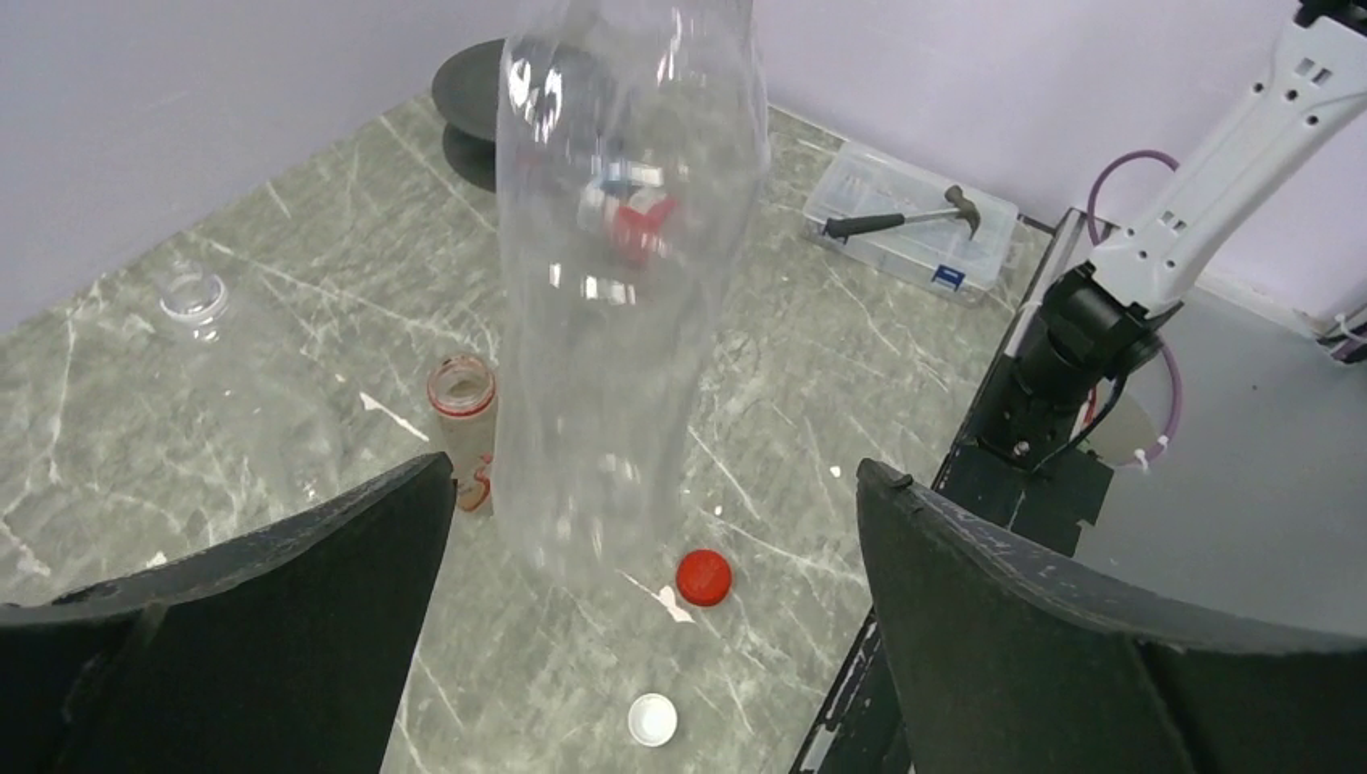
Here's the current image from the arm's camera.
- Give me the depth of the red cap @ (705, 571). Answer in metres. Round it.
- 0.50 m
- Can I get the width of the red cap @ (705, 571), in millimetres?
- 40 mm
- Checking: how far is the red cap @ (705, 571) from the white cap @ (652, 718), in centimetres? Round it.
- 11 cm
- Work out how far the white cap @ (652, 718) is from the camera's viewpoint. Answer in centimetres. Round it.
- 45 cm
